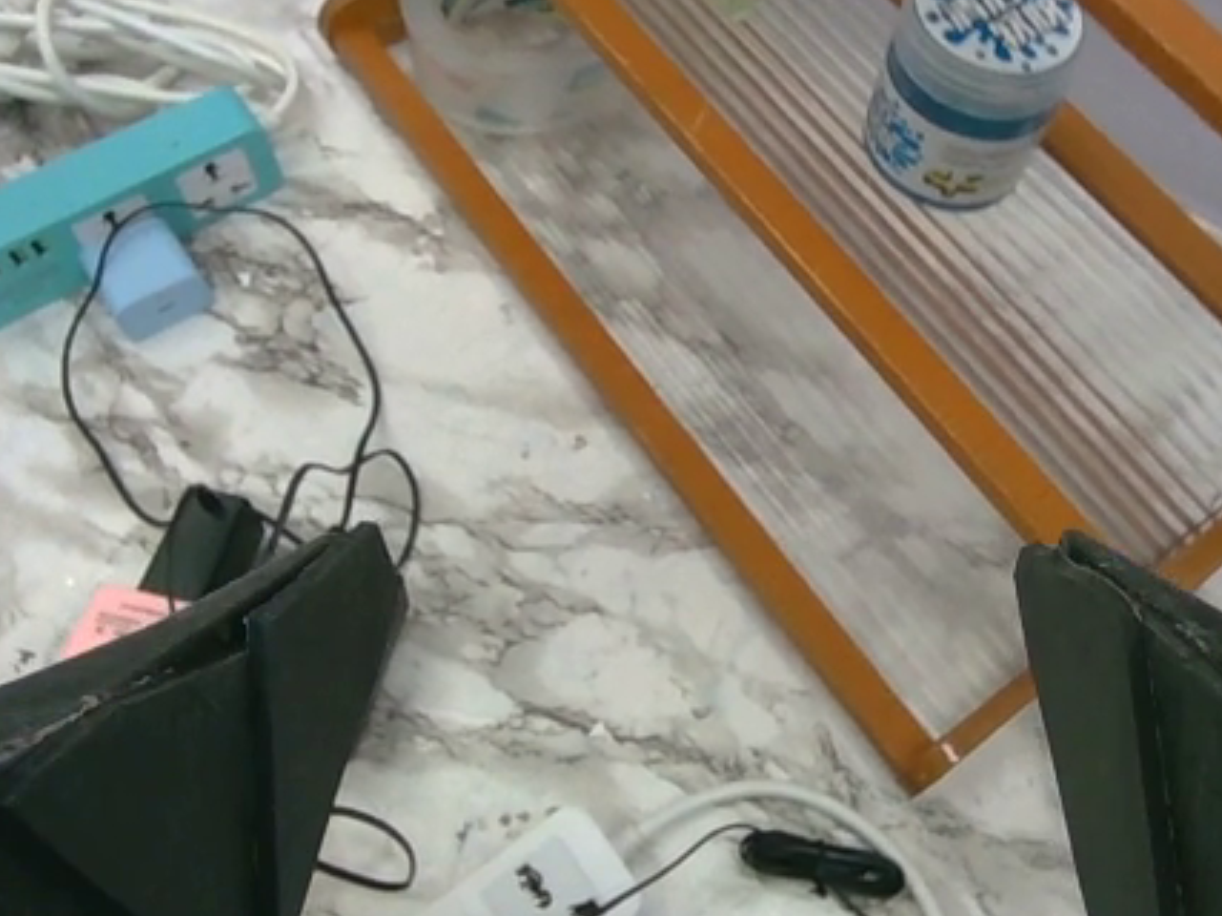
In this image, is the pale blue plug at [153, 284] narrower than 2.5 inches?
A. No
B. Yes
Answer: B
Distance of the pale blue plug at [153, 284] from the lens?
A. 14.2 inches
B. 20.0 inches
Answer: B
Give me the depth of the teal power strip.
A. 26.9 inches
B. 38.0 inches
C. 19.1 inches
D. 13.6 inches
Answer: C
